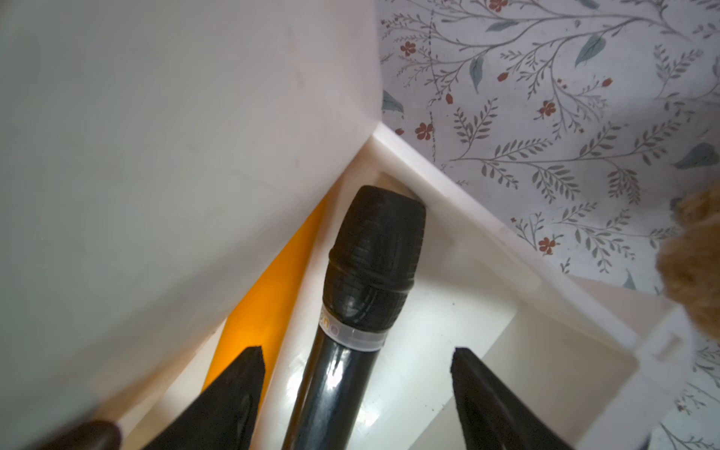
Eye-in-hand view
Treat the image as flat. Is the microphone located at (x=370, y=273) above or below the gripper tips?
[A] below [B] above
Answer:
B
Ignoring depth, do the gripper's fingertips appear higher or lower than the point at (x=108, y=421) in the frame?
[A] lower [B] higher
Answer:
B
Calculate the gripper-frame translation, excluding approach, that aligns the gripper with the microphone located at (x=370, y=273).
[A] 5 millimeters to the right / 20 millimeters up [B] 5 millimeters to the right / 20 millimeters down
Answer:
A
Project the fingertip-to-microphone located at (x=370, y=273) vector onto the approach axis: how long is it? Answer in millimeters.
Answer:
26 millimeters
